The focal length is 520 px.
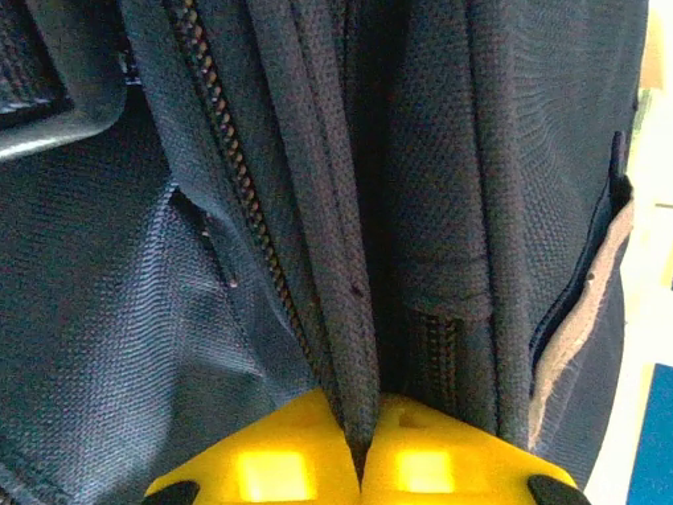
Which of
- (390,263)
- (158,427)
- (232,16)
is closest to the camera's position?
(232,16)

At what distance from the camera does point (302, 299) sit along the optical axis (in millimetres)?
75

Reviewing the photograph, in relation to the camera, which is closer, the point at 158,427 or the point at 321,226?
the point at 321,226

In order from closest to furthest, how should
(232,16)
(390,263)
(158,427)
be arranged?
(232,16) < (390,263) < (158,427)

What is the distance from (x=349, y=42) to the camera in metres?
0.07

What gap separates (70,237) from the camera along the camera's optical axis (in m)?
0.10

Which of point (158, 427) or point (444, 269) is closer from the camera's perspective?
point (444, 269)

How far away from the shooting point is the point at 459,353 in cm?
8.1

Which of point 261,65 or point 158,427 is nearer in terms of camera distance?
point 261,65

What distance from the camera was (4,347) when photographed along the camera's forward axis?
0.325 feet

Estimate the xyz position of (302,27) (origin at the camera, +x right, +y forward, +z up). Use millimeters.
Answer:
(-4, 60, 27)

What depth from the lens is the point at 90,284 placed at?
102 millimetres

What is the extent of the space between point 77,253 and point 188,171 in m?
0.04

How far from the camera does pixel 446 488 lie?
71mm

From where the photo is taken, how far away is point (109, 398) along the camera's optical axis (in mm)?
109

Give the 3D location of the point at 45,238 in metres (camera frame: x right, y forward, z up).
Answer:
(-0.054, 0.098, 0.003)

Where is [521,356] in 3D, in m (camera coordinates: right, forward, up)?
(0.029, 0.080, -0.016)

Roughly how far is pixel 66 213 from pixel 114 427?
0.151 ft

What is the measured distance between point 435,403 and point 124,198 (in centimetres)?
6.8

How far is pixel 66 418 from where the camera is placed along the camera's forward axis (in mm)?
106

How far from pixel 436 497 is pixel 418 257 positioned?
3.3 centimetres

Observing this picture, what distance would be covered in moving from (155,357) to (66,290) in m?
0.02

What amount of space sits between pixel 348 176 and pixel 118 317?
0.06 m
